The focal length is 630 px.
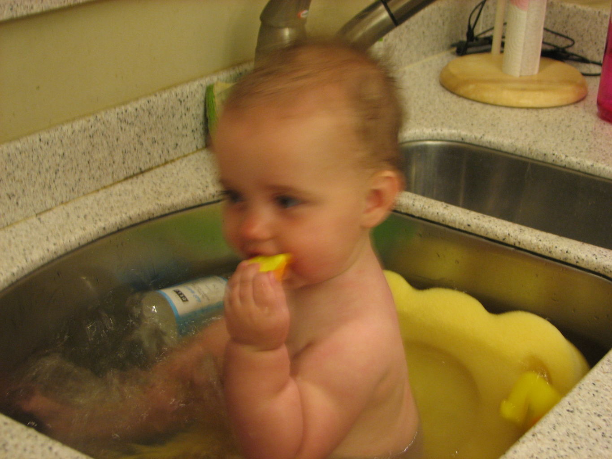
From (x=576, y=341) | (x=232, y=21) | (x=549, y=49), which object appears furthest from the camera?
(x=549, y=49)

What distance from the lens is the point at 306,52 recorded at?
64 centimetres

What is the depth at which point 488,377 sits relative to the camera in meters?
0.85

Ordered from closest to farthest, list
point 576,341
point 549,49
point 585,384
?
point 585,384 → point 576,341 → point 549,49

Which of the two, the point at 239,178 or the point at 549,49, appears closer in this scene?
the point at 239,178

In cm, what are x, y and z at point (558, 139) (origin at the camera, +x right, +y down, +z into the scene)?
(43, -15, 107)

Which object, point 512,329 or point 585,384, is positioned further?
point 512,329

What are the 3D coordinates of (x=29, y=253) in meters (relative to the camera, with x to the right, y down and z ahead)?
(-0.35, 0.03, 0.81)

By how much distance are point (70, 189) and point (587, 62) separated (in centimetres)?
112

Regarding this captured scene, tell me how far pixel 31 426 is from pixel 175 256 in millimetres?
320

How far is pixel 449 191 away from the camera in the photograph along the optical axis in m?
1.18

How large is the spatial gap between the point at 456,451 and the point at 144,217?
53 cm

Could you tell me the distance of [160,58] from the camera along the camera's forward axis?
0.98m

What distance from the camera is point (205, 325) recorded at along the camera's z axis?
88 cm

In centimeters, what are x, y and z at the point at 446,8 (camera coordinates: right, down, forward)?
(31, -49, 141)

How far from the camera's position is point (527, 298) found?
34.4 inches

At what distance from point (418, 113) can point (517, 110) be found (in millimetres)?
185

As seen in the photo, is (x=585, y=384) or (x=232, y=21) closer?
(x=585, y=384)

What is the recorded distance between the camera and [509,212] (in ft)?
3.71

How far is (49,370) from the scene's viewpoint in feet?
2.57

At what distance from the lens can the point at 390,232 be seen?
37.6 inches

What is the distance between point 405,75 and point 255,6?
1.36 ft

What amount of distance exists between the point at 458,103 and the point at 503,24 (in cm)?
36
